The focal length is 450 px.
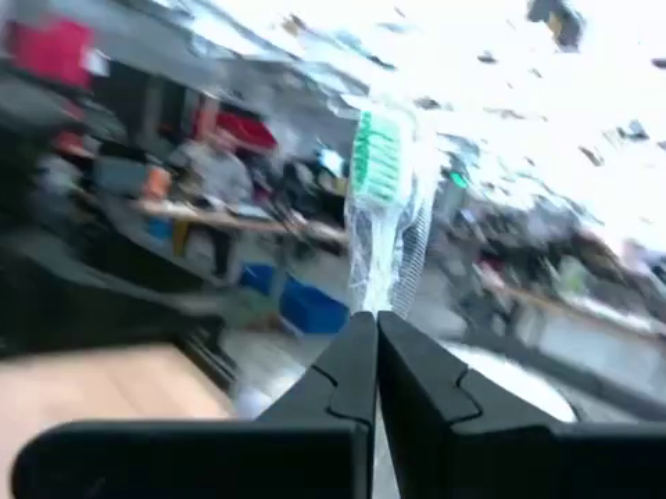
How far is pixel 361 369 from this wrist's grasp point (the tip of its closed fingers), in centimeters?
3.6

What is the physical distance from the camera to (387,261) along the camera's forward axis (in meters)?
0.12

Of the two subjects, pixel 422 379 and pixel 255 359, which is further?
pixel 255 359

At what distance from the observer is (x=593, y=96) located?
3.28 meters

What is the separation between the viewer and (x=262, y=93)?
14.579ft

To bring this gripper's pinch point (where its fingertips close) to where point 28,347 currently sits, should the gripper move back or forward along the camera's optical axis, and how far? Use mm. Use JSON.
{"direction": "forward", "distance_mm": 92}

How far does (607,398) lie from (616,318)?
43.8 cm

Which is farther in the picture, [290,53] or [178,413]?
[290,53]

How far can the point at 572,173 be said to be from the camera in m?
3.50

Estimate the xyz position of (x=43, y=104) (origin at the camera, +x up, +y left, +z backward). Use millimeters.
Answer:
(76, 152, -233)

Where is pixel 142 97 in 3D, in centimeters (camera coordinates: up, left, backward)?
(127.5, 160.1, -374.3)

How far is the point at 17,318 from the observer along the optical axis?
0.632ft

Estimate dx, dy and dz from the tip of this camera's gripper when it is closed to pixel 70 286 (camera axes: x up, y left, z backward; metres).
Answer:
(0.003, 0.128, -0.091)

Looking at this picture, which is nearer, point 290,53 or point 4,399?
point 4,399

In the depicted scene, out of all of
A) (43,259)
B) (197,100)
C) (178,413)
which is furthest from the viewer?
(197,100)

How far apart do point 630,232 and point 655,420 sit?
168.3cm

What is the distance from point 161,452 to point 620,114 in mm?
3923

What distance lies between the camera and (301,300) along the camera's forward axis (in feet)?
10.55

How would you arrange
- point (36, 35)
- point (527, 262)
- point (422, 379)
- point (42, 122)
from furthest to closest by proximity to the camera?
point (527, 262) → point (36, 35) → point (42, 122) → point (422, 379)

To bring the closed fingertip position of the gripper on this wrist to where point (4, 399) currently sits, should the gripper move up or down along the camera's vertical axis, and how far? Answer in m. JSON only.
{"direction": "down", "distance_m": 0.137}

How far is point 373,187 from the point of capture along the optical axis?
0.12 meters

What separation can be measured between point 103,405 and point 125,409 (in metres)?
0.03

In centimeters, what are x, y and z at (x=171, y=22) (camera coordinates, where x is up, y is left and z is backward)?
(201.3, 143.5, -395.7)

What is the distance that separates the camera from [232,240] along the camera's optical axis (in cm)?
385.1

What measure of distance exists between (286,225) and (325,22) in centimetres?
236.9

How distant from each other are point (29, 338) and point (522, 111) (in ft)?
12.93

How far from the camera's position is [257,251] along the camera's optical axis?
3962mm
